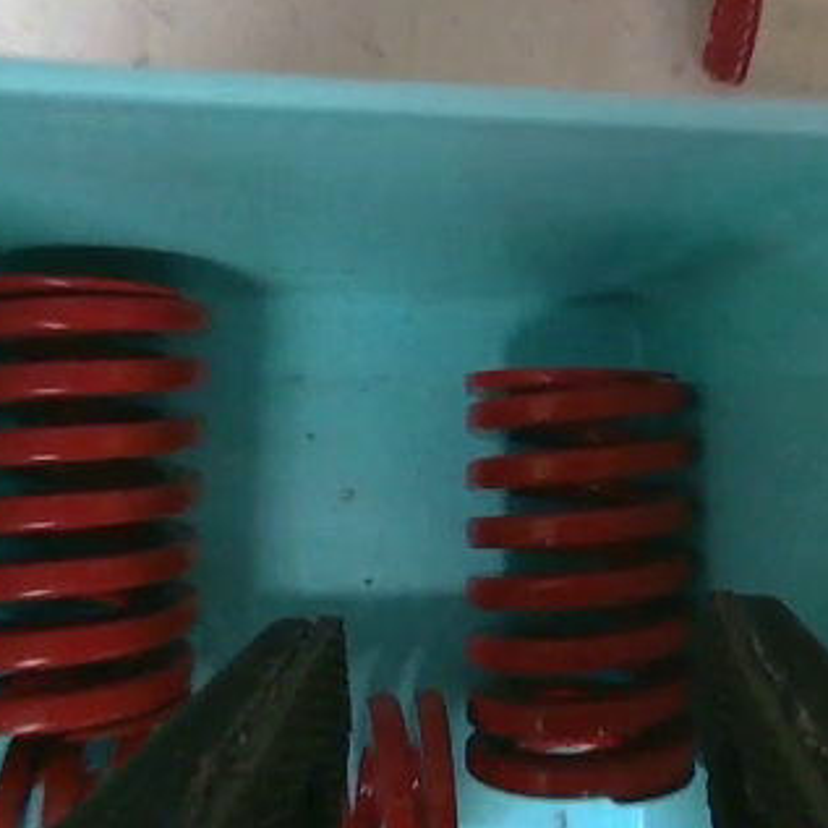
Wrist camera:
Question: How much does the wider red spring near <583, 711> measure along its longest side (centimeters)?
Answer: 5.1 cm.

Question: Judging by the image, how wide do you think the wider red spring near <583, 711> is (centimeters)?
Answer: 2.7 cm.

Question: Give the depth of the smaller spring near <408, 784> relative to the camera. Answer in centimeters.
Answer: 11.7 cm.

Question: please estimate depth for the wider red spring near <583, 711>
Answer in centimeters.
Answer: 12.0 cm.

